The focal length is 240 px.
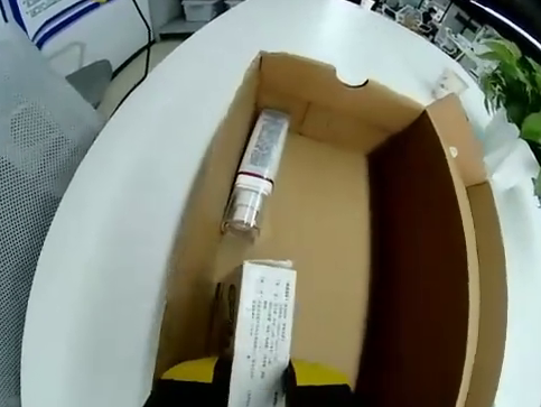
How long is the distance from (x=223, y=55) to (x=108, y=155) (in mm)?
227

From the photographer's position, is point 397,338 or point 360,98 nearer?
point 397,338

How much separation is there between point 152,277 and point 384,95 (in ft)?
0.79

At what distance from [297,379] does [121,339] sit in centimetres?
13.5

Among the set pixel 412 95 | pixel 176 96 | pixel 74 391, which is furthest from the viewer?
pixel 412 95

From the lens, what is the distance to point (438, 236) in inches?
5.39

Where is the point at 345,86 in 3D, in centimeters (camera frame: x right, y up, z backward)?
(6.4, 10.2, -17.8)

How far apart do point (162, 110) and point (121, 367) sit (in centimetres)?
25.4

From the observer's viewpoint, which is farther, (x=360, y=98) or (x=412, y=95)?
(x=412, y=95)

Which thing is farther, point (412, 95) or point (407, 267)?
point (412, 95)

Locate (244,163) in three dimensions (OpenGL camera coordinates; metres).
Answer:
(-0.019, 0.031, -0.178)

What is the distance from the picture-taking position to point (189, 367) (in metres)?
0.08

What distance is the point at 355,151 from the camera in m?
0.24

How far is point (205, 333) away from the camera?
136 mm

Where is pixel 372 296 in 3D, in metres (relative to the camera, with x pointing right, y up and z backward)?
(0.086, -0.073, -0.172)

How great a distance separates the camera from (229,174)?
163mm

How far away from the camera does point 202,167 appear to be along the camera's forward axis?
8.03 inches

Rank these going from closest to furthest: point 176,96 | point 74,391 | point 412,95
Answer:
point 74,391, point 176,96, point 412,95

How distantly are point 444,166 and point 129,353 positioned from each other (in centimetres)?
27.4

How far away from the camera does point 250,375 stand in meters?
0.08

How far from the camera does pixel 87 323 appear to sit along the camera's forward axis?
0.12 meters

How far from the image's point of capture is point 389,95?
17.5cm
